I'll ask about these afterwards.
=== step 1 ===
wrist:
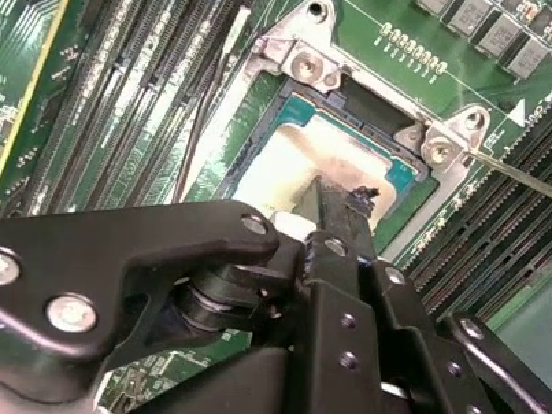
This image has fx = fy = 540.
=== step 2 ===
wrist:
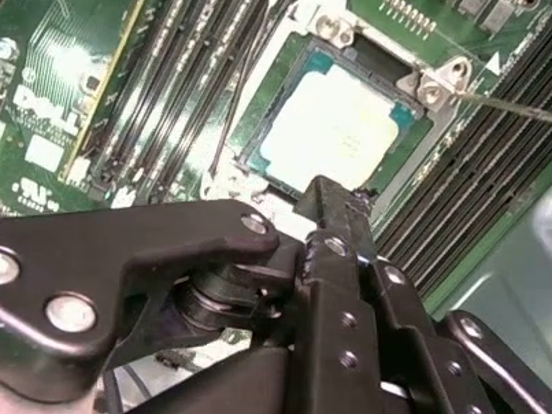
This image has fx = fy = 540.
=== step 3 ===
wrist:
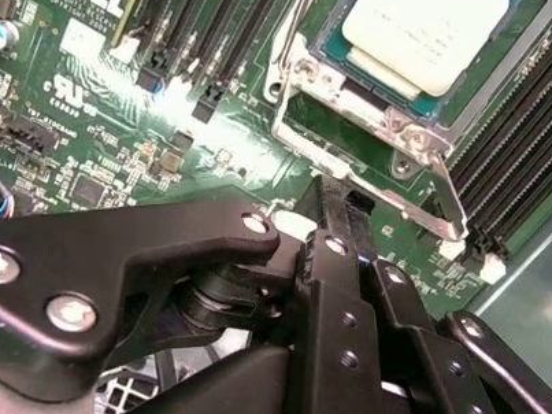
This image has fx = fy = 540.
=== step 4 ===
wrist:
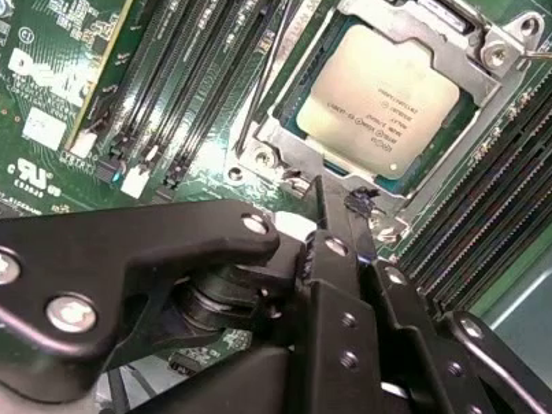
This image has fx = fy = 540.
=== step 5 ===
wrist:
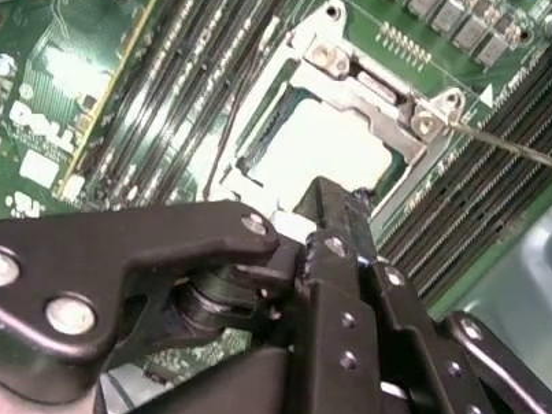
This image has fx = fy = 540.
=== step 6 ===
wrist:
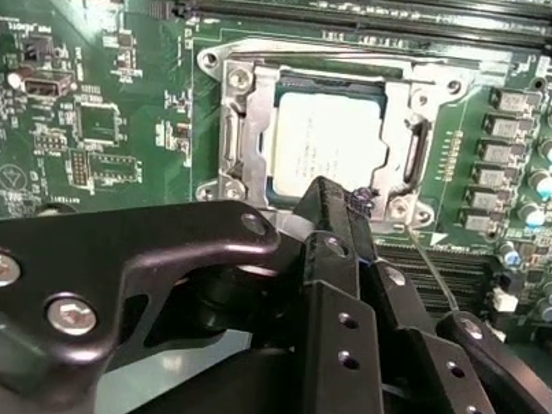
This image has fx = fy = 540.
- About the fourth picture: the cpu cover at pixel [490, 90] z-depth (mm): 176
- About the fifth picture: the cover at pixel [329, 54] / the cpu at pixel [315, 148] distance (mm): 35
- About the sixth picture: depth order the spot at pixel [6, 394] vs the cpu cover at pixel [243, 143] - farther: cpu cover at pixel [243, 143]
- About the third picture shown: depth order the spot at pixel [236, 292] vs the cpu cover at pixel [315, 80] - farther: cpu cover at pixel [315, 80]
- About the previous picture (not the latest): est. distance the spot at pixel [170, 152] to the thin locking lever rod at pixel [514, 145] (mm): 127
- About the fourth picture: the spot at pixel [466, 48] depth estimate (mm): 175
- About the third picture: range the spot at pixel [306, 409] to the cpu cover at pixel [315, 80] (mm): 141
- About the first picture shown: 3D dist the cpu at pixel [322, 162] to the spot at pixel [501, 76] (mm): 56
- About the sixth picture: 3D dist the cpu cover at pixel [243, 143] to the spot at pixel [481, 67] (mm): 96
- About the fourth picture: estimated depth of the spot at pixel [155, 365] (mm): 259
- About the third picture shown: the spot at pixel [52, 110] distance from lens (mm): 206
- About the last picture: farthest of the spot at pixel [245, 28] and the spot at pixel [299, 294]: spot at pixel [245, 28]
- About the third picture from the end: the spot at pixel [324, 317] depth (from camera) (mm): 89
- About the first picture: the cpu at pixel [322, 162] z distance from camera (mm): 161
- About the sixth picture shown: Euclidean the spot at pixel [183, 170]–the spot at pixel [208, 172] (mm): 11
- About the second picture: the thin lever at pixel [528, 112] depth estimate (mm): 160
